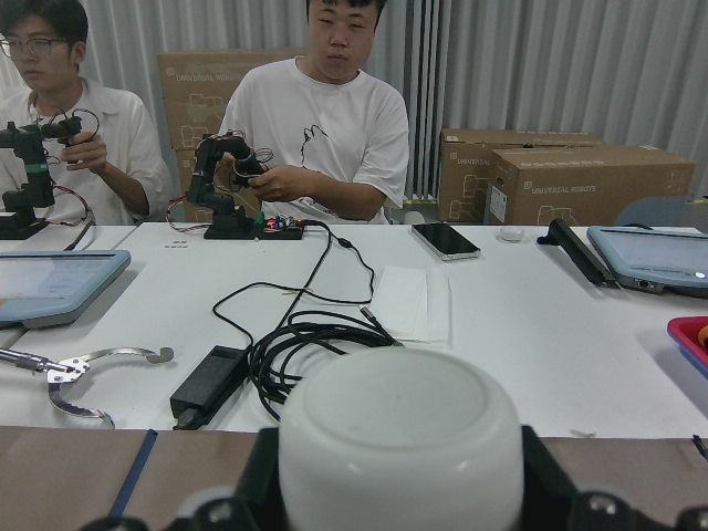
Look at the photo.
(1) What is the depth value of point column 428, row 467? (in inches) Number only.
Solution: 4.0
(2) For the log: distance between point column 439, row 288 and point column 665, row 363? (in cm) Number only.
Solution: 33.3
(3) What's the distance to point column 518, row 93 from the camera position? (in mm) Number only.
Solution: 3067
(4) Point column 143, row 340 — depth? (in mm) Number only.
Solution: 721
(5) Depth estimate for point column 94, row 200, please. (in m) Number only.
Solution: 1.357
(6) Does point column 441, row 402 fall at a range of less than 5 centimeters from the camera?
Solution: No.
